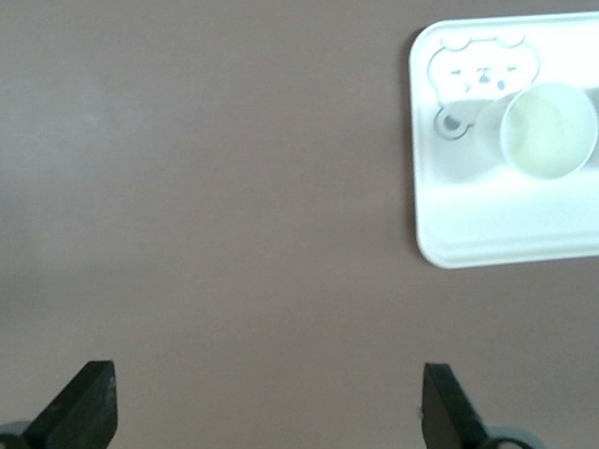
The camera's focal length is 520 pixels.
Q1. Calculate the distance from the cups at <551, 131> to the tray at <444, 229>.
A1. Approximately 5.1 inches.

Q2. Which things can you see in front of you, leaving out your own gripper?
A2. I can see a white tray with a cartoon animal drawn on it and a white cup, on a plain brownish-grey surface.

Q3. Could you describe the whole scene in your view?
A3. I am looking down at a plain brownish-grey surface, with my two dark gripper fingers showing at the bottom corners. At the upper right is a white tray with rounded corners and a line drawing of a cartoon animal, and a white cup is on it. The rest of the surface is empty.

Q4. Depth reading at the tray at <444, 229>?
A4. The tray at <444, 229> sits about 19.1 inches away.

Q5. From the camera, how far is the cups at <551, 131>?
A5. The camera is 18.2 inches from the cups at <551, 131>.

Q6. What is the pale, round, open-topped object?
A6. It is a white cup.

